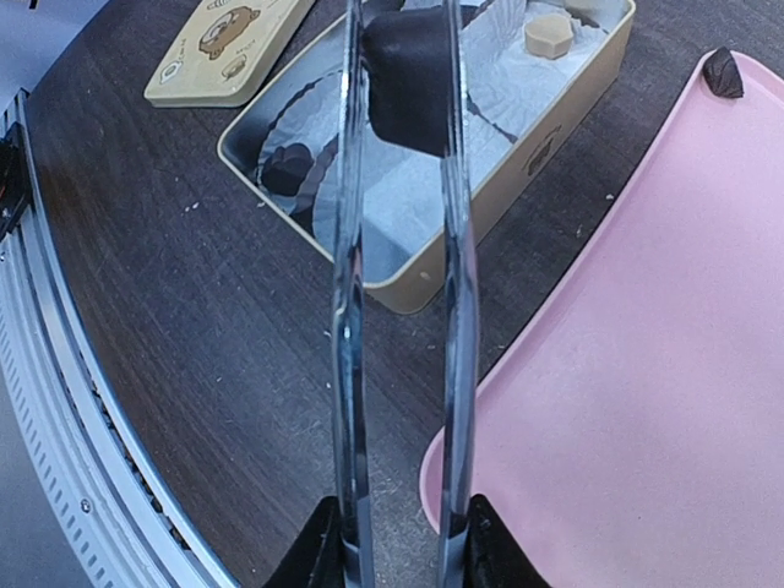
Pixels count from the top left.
Pushing the pink tray at pixel 630,466 from its left side in the image, would it travel toward the middle or the edge of the photo?
Options: the edge | the middle
Answer: the edge
Would taping a card over the left half of the image leave the pink tray at pixel 630,466 mostly uncovered?
Options: no | yes
Answer: yes
